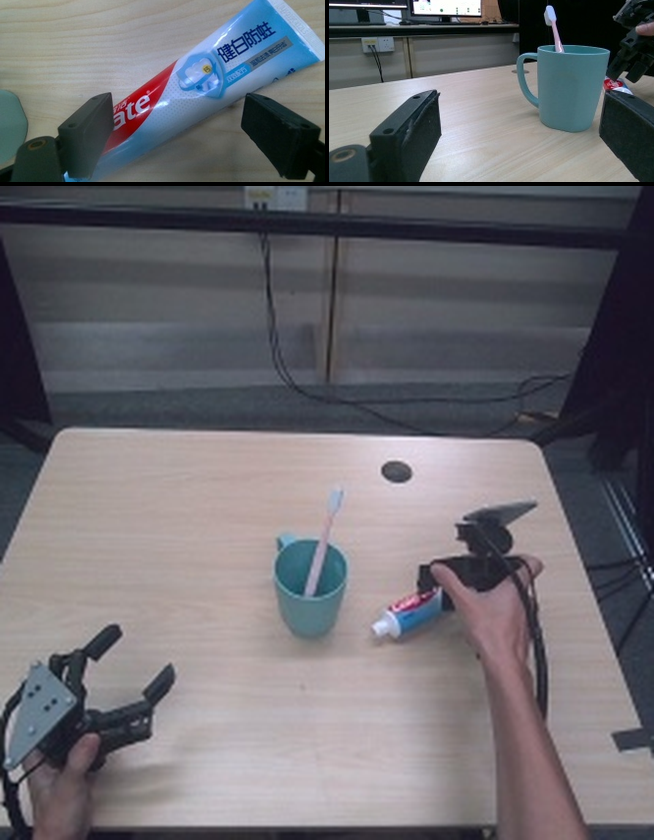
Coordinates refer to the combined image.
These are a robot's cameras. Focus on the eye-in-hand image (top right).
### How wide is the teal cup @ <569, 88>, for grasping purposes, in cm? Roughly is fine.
11 centimeters wide.

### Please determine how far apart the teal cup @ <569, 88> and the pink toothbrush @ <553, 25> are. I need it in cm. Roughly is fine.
Looks like 12 centimeters.

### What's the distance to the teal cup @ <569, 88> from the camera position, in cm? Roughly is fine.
Roughly 25 centimeters from the viewpoint.

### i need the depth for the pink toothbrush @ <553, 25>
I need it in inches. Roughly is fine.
It's roughly 12 inches from the lens.

